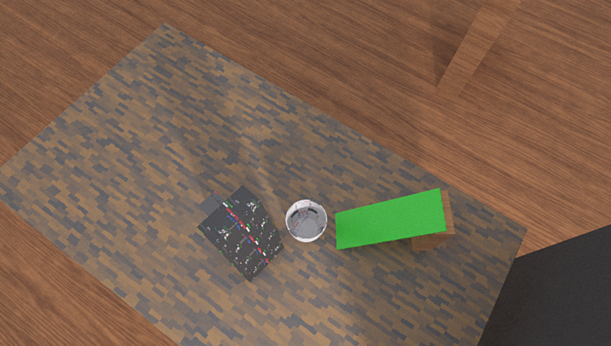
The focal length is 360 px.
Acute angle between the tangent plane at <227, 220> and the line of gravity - 78°
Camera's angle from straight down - 24°
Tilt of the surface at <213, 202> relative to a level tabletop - 0°
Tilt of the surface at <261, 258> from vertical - 12°
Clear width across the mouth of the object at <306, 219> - 0.084 metres
